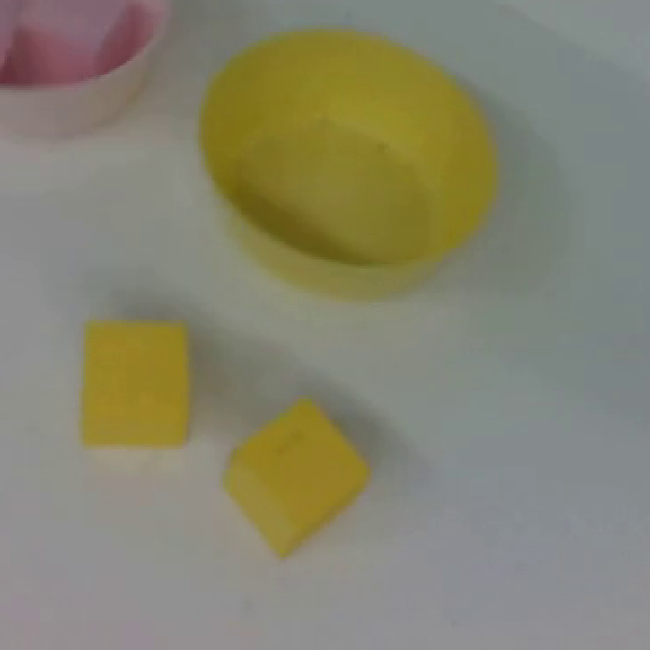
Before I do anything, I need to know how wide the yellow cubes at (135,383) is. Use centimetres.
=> Looks like 3.8 cm.
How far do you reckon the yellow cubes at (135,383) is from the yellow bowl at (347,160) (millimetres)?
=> The distance is about 168 mm.
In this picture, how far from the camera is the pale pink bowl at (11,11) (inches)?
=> Roughly 19.6 in from the viewpoint.
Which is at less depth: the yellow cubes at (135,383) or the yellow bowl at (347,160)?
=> The yellow cubes, it seems.
